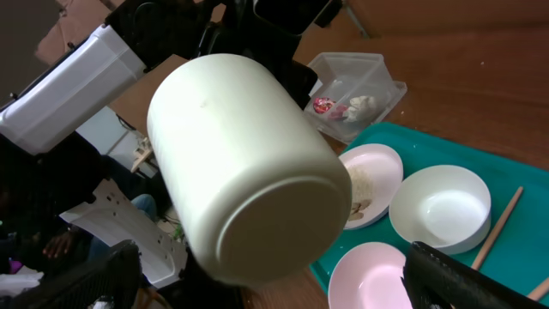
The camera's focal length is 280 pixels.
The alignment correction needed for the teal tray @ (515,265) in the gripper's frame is 10.2in to the right and 6.3in down.
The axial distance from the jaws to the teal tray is 5.9in.
